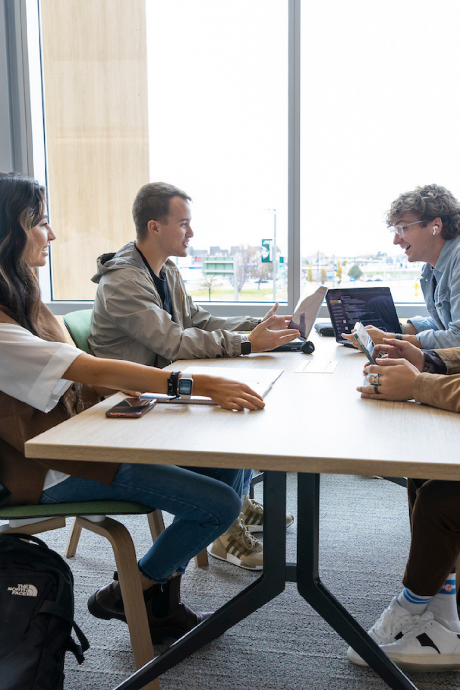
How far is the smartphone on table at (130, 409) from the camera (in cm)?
127.1
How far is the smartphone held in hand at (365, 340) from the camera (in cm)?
138.8
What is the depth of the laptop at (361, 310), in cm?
214.8
